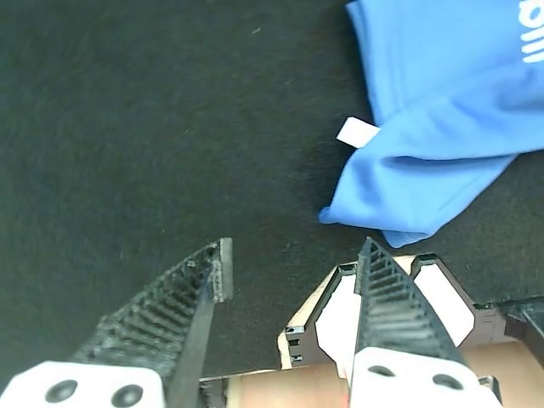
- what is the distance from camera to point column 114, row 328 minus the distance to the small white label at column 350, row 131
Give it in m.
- about -0.143 m
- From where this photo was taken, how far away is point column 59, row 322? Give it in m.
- about 0.297 m
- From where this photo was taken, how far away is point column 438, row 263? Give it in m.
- about 0.279 m
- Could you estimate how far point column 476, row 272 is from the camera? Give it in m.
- about 0.284 m
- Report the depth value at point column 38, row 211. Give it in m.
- about 0.262 m
